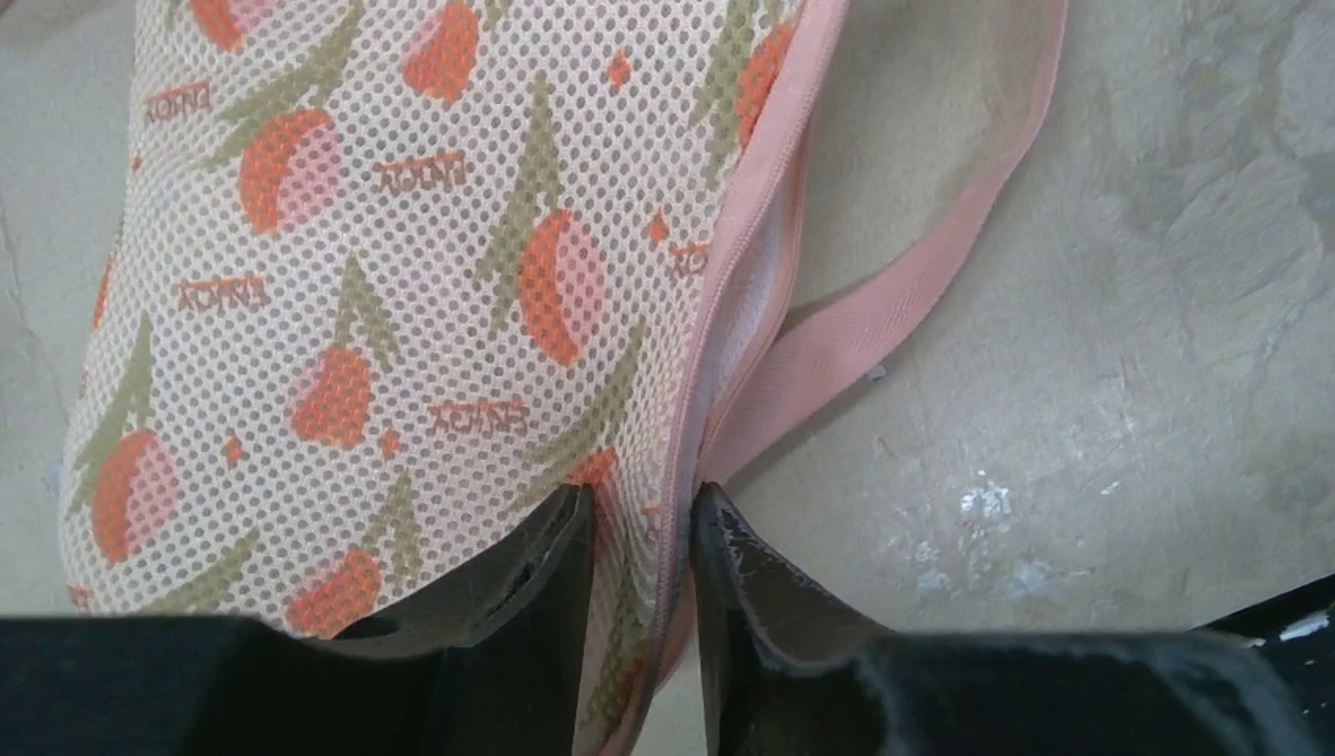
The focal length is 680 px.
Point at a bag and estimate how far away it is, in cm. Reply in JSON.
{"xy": [447, 290], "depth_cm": 14.8}
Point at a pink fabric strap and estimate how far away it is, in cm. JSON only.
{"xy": [822, 355], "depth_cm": 17.5}
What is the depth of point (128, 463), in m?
0.15
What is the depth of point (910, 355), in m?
0.18
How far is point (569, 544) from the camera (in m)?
0.11
